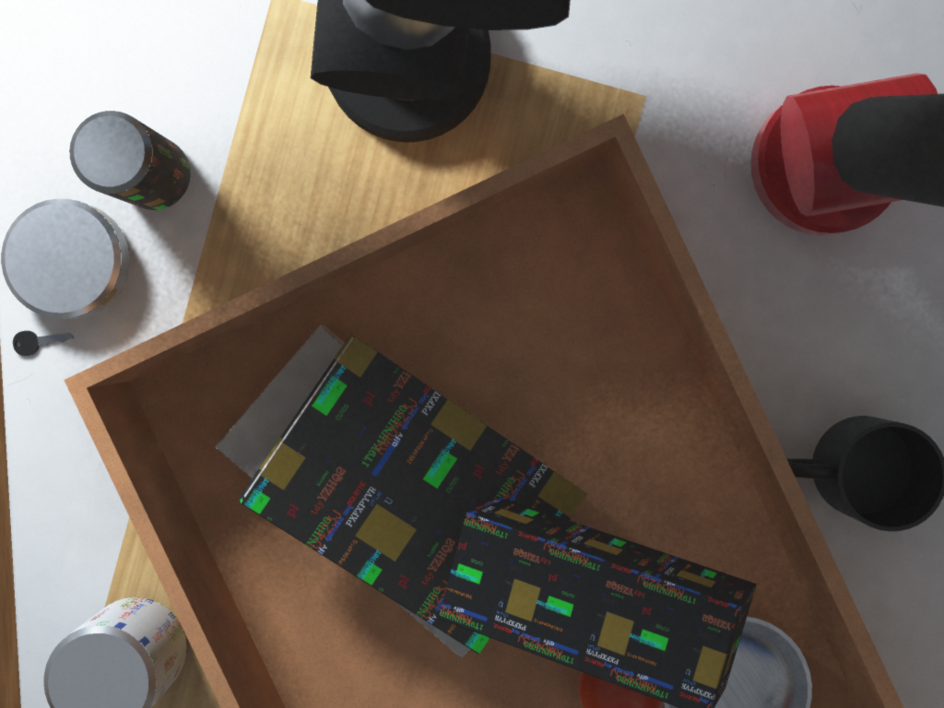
What's the range from the camera to the can @ (129, 160), in cm? Answer: Approx. 92.0 cm
I need to know which is nearer the camera, point (0, 398) or the book @ (394, 480). Answer: The book @ (394, 480)
Farther one, the mug @ (877, 472) or point (638, 659)? Answer: The mug @ (877, 472)
